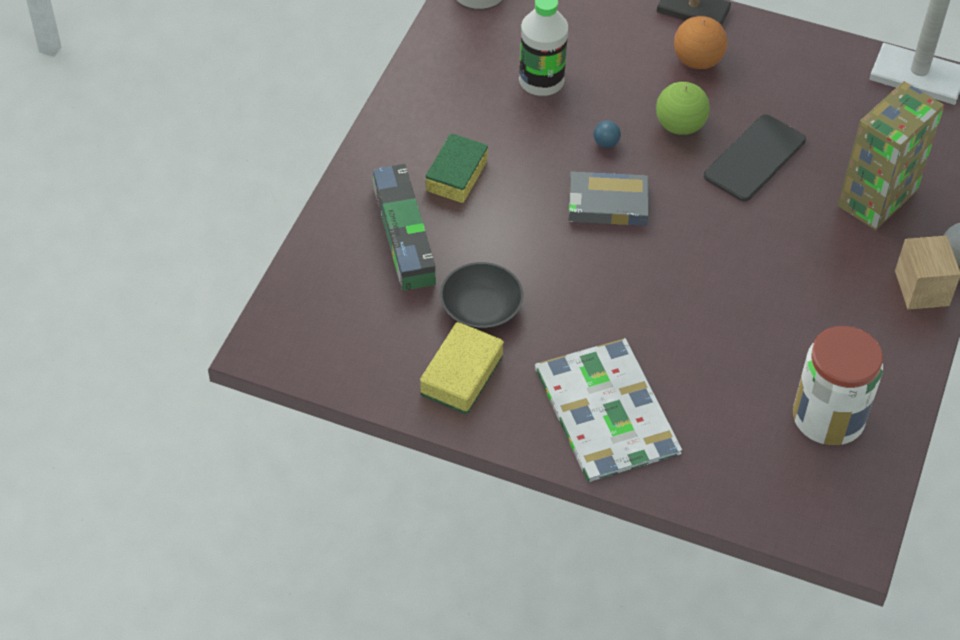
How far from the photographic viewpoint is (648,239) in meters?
2.39

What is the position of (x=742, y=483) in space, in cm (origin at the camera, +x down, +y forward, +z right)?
(19.5, 216.1, 31.3)

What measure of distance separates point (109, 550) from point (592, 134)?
1.17 m

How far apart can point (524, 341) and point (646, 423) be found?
0.20 metres

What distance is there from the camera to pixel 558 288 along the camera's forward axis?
2.34m

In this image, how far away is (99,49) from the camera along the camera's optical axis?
12.516 ft

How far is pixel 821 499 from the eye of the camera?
2149 millimetres

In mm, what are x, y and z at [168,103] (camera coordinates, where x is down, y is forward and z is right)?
(-445, 3723, -641)

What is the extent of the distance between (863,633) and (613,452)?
1030 millimetres

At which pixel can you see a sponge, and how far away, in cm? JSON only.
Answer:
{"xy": [456, 167], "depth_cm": 241.8}

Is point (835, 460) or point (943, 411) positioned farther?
point (943, 411)

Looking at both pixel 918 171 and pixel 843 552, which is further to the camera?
pixel 918 171

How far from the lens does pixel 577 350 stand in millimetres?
2277

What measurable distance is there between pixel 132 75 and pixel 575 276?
1716mm

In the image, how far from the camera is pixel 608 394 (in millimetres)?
2225

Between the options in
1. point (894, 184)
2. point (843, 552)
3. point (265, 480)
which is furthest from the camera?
point (265, 480)

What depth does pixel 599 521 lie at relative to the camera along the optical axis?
3134 mm

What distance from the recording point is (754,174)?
2.45 meters
